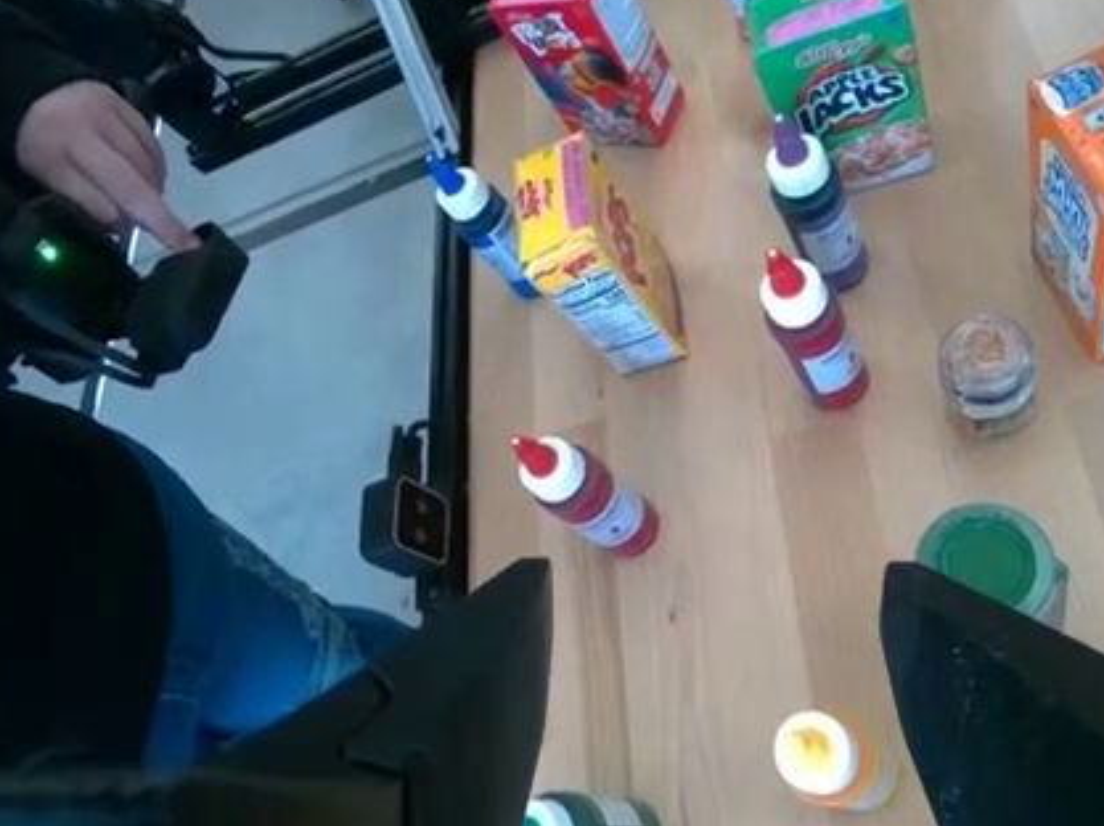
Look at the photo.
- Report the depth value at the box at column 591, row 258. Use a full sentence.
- From the lens, the box at column 591, row 258 is about 0.408 m away.
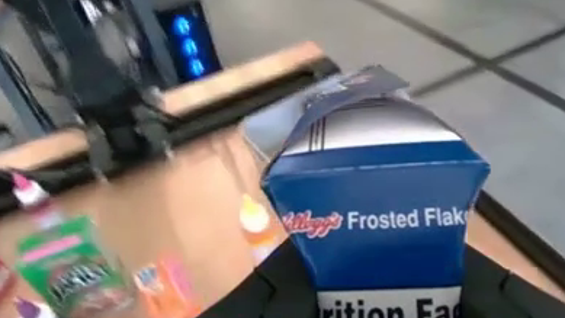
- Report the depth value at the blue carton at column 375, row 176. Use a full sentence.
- From the lens, the blue carton at column 375, row 176 is about 0.073 m away.
